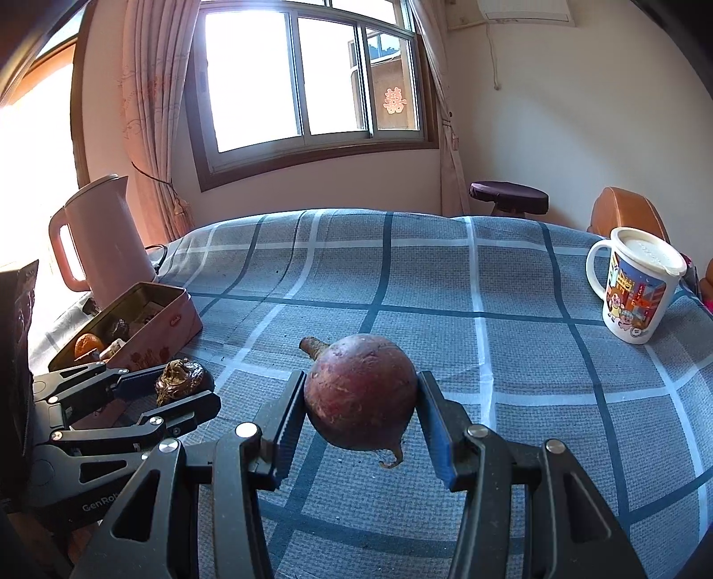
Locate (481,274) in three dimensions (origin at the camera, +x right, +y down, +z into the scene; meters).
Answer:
(0.139, -0.037, 0.289)

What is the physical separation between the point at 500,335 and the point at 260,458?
21.9 cm

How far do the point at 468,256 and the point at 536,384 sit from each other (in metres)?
0.17

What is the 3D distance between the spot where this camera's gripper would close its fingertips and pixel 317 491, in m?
0.07

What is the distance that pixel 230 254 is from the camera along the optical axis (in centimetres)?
40.1

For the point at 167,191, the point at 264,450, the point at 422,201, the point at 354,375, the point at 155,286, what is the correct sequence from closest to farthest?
the point at 264,450, the point at 354,375, the point at 155,286, the point at 167,191, the point at 422,201

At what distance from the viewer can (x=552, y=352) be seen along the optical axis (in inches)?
7.63

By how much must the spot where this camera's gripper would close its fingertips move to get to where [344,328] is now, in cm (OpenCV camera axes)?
(-1.5, -1.6, 12.5)

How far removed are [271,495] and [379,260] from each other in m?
0.28

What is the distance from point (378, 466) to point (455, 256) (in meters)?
0.24

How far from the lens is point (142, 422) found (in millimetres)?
99

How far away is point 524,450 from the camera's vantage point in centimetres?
6.7

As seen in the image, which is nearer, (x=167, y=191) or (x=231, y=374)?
(x=231, y=374)

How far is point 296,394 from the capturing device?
0.327 ft

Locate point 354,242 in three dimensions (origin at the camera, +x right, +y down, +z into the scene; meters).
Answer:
(-0.007, -0.083, 0.348)

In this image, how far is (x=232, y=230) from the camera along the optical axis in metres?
0.42

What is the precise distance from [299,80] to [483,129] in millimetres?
1619

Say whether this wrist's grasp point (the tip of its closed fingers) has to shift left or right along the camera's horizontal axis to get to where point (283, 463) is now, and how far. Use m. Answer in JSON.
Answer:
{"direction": "left", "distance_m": 0.025}

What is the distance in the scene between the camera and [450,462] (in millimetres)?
66

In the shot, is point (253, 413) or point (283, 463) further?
point (253, 413)

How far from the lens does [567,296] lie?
249mm

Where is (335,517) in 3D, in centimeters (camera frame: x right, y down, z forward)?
(-1.3, 11.5, 11.6)

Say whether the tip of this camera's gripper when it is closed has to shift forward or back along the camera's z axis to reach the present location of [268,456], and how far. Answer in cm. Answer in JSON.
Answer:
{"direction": "back", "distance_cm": 6.1}

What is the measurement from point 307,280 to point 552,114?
237.1 cm

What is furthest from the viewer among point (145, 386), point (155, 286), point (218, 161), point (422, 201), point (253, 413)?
point (422, 201)

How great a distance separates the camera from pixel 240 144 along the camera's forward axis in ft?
3.60
